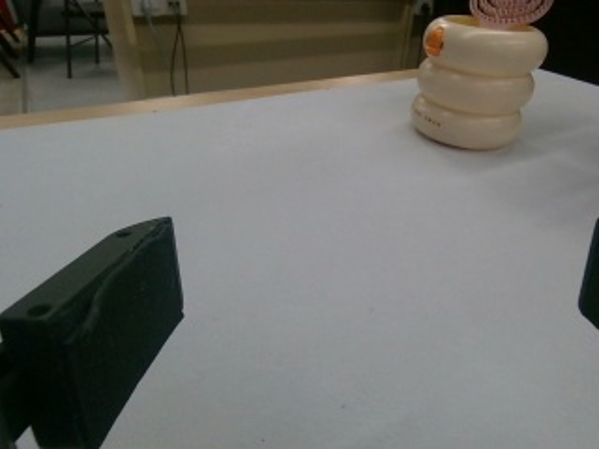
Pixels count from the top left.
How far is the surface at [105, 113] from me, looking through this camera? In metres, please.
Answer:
0.442 m
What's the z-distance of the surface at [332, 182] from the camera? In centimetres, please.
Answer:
30.0 cm
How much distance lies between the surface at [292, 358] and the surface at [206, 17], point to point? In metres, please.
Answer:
1.522 m
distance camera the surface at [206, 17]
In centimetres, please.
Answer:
144.3 cm
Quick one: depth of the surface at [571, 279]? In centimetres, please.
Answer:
21.5 cm
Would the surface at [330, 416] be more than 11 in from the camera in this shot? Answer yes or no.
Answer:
No
